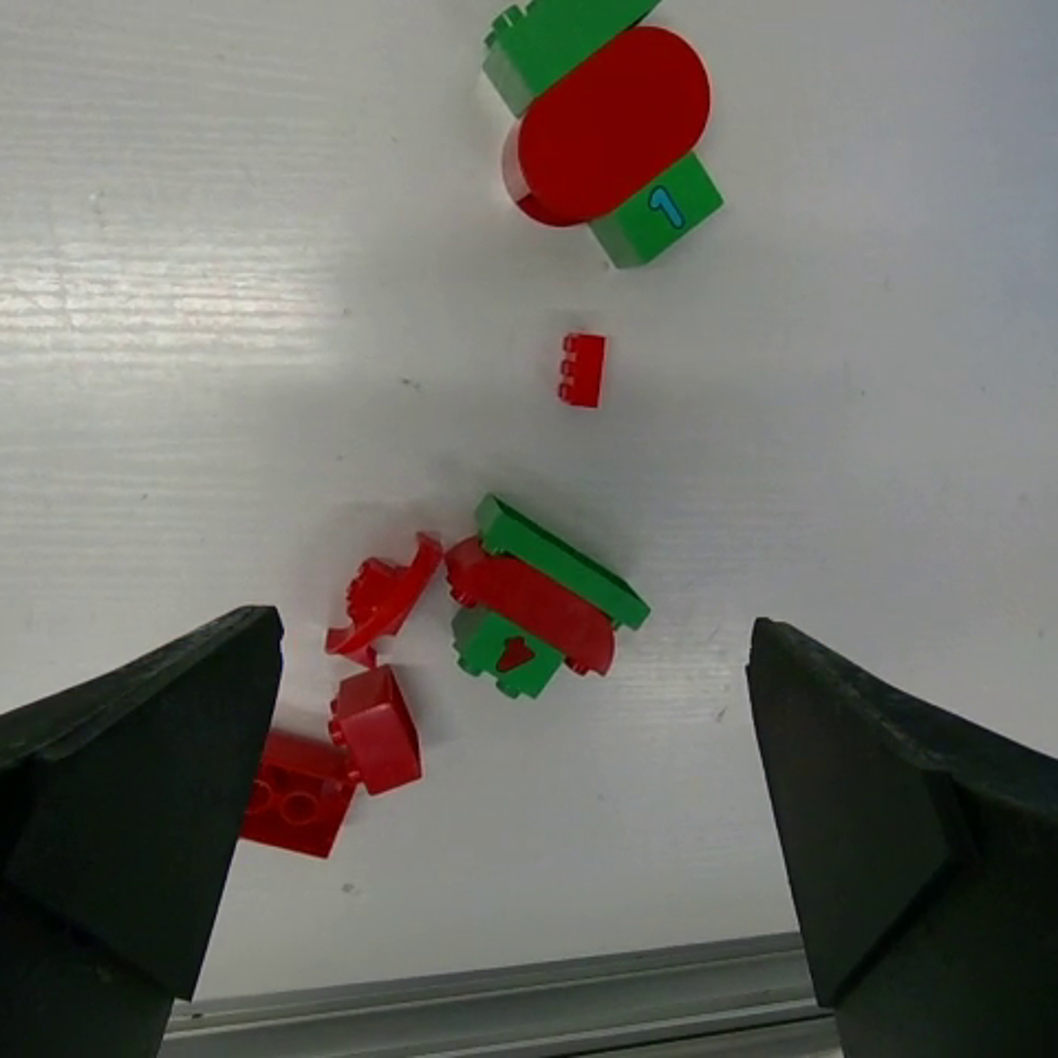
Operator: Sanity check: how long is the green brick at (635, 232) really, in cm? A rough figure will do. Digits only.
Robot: 4
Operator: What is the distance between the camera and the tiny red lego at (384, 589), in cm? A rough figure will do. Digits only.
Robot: 29
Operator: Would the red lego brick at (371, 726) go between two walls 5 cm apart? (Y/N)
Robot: Y
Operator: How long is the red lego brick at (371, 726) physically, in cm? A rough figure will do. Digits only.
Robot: 4
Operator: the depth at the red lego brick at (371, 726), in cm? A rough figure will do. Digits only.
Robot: 29
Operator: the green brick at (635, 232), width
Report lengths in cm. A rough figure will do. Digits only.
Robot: 2
